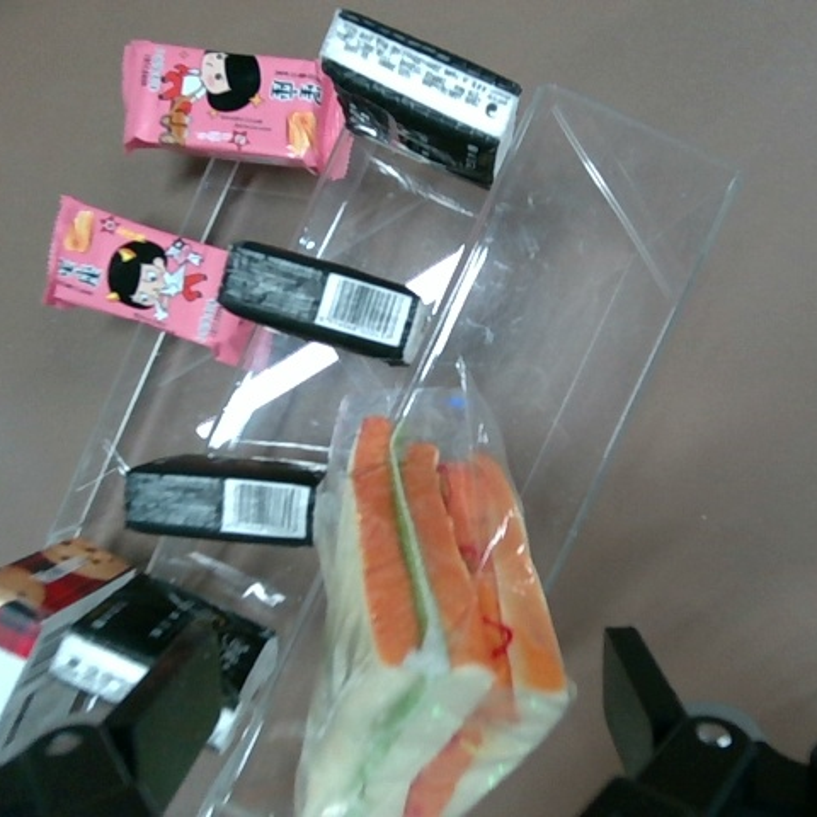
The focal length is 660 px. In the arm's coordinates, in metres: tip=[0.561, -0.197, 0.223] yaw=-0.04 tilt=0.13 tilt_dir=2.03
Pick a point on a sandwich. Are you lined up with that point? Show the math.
Sandwich: at (438, 596)
Going straight down, the gripper lands at: (417, 634)
Gap right in the picture ≈ 0.006 m
Gap up in the picture ≈ 0.011 m
Picture right, in the arm's axes = (cos(yaw), sin(yaw)) = (cos(-0.04), sin(-0.04)) = (0.999, -0.040)
Picture up, in the arm's axes = (-sin(yaw), cos(yaw)) = (0.040, 0.999)
Move = gap right * picture right + gap up * picture up = 0.006 * (0.999, -0.040) + 0.011 * (0.040, 0.999) = (0.006, 0.011) m
New position = tip + move = (0.561, -0.197) + (0.006, 0.011) = (0.567, -0.186) m
Distance to move = sqrt(0.006^2 + 0.011^2) = 0.013 m
Lined up (within 0.02 m)? 0.013 < 0.02, so yes
